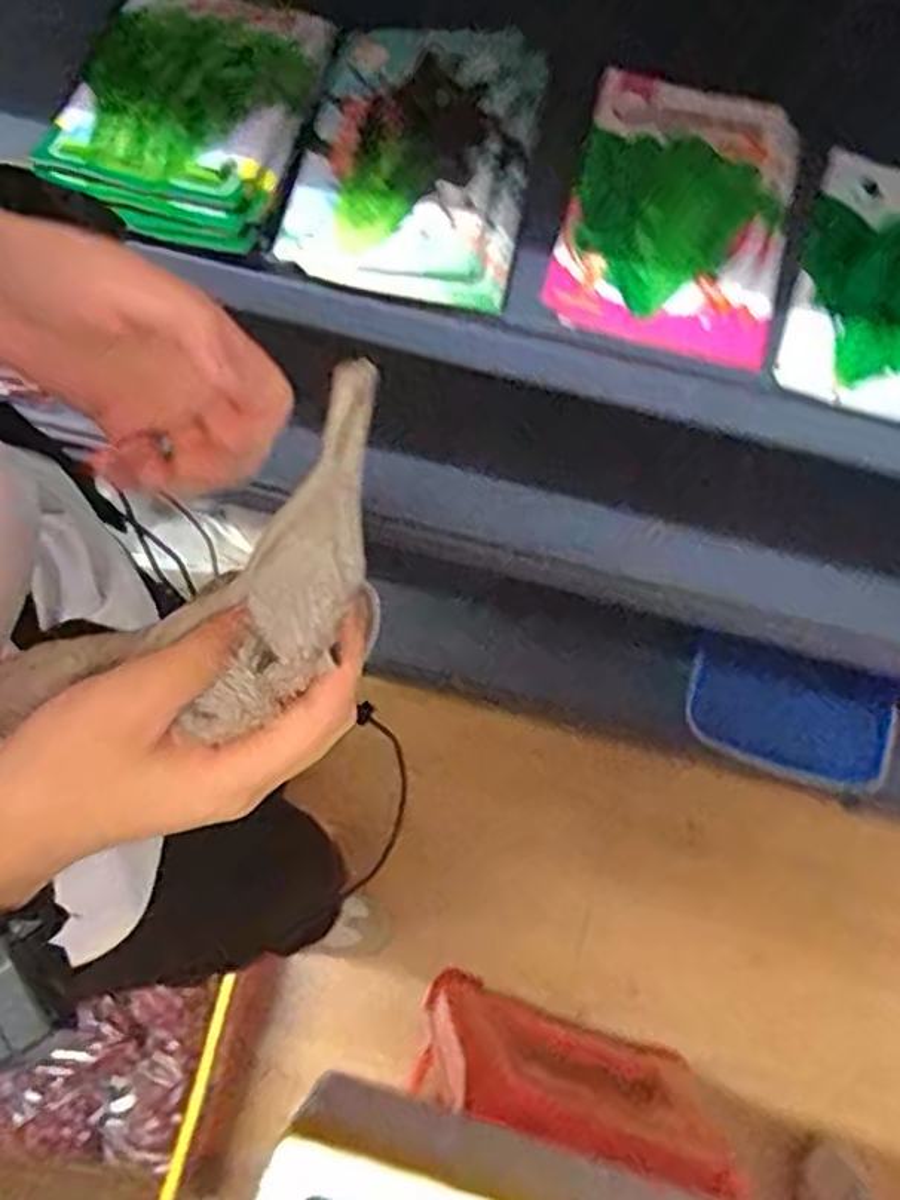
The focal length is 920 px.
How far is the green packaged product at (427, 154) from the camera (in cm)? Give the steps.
Edge pixels: (441, 30), (387, 297)
True size ≈ 17.2 cm
Size in the image = √((441 - 387)² + (297 - 30)²) = 272 px
Distance = focal length · true size / size in the image = 920 · 17.2 / 272 = 58.2 cm
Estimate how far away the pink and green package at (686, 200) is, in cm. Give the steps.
Edge pixels: (711, 92), (647, 347)
True size ≈ 16.6 cm
Size in the image = √((711 - 647)² + (347 - 92)²) = 263 px
Distance = focal length · true size / size in the image = 920 · 16.6 / 263 = 58.1 cm
